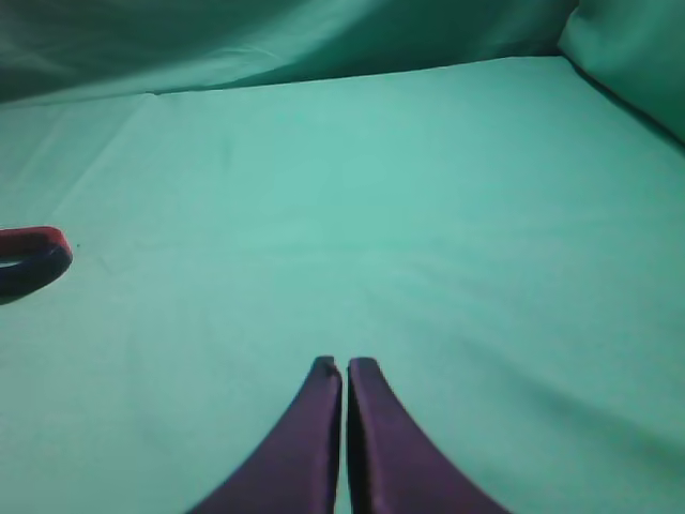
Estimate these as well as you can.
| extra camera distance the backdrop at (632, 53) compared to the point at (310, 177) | 77 millimeters. |
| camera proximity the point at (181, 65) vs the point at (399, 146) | The point at (399, 146). |
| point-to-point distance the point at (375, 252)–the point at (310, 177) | 116 millimeters. |
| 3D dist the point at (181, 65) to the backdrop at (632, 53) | 482 millimeters. |
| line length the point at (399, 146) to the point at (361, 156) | 38 millimeters. |
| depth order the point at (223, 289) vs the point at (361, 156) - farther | The point at (361, 156). |
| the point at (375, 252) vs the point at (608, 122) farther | The point at (608, 122). |
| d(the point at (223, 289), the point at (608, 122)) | 382 millimeters. |
